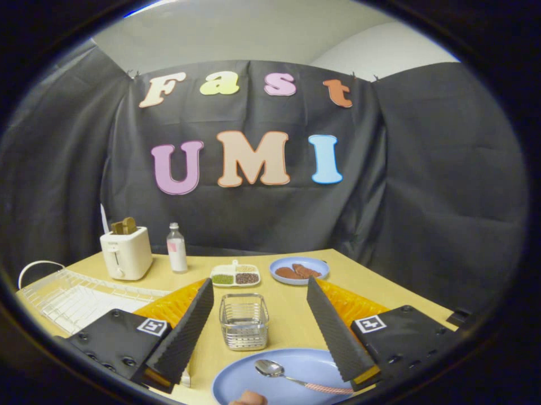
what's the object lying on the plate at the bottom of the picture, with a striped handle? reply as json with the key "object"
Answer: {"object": "spoon"}
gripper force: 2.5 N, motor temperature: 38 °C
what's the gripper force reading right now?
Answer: 2.5 N
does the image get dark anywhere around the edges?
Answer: yes, the corners go black around the round fisheye view.
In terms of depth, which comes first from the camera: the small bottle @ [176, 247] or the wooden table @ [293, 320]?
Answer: The wooden table.
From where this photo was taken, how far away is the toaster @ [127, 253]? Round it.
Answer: Around 16 inches.
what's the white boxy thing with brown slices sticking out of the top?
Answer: a toaster
